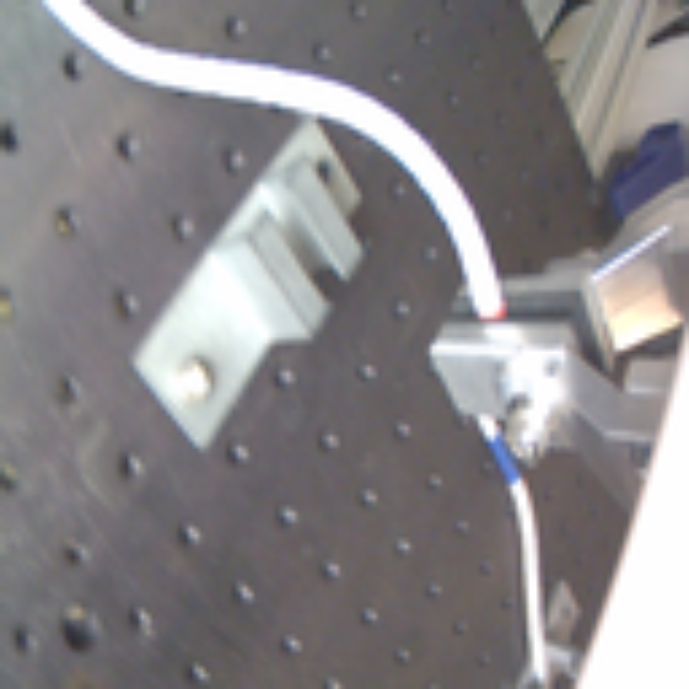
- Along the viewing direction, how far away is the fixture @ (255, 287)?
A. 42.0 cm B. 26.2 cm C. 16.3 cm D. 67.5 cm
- C
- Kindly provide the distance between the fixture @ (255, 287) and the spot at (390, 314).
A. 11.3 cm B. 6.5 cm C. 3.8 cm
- B
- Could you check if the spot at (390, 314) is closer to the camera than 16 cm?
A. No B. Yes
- A
